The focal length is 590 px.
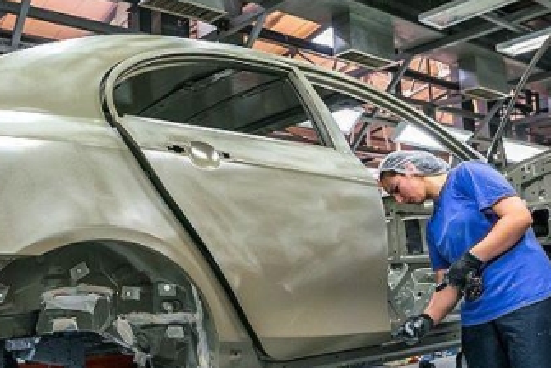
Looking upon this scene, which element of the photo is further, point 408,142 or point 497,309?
point 408,142

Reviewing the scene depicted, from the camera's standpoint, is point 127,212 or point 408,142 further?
point 408,142

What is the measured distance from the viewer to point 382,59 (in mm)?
6067

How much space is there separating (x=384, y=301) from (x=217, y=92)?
124 centimetres

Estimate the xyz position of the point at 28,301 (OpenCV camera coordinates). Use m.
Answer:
(-0.76, 0.36, 1.67)

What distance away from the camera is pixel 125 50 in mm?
2039

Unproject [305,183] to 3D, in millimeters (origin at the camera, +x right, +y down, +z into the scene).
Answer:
(95, 3, 2273)

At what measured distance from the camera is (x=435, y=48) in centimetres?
695

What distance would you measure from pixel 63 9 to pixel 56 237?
6169 mm

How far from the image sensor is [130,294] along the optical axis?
188 cm

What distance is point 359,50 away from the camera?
5.88 m

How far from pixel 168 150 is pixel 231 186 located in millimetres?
259

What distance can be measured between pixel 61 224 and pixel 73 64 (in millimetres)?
610

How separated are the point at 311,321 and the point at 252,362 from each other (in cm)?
29

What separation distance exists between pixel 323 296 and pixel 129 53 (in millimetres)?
1126

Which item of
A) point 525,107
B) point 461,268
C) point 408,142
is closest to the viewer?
point 461,268

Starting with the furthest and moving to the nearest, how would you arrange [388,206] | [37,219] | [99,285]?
[388,206] → [99,285] → [37,219]

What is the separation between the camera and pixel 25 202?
59.2 inches

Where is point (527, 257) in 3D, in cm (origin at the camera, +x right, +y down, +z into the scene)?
(90, 28, 233)

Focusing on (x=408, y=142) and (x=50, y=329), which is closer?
(x=50, y=329)

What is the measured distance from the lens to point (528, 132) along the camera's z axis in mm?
11813

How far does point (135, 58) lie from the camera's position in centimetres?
204

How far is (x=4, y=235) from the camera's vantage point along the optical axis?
1437 millimetres
